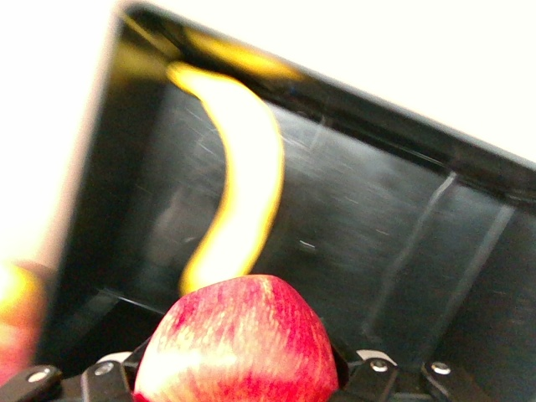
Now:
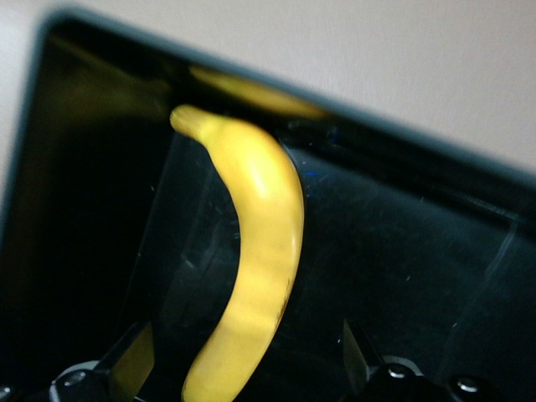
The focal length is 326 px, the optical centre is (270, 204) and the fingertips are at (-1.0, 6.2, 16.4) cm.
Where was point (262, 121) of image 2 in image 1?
[244, 79]
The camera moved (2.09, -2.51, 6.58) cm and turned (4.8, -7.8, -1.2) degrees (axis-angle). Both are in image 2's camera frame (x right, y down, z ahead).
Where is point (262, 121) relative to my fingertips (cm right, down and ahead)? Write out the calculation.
Match in image 1: (244, 79)
Lens distortion: small
With the camera's turn undone = (244, 79) rotated by (-4.8, 7.8, 1.2) degrees = (291, 110)
Parallax in x = 291 - 262 = 29 px
Pixels from centre = 291 - 270 = 21 px
Depth = (focal length * move right - pixels from centre * move ahead) / parallax = (326 * 2.09 - 21 * 6.58) / 29 = (681.34 - 138.18) / 29 = 543.16 / 29 = 18.7 cm
Right of the camera = (x - centre x) * depth / focal length = (262 - 270) * 18.7 / 326 = -0.5 cm
Down from the camera = (y - centre y) * depth / focal length = (121 - 204) * 18.7 / 326 = -4.8 cm
Offset = (right, down, depth) - fingertips = (-0.5, -4.8, 18.7) - (-1.0, 6.2, 16.4) = (0.5, -11.0, 2.3) cm
Between the fingers? no
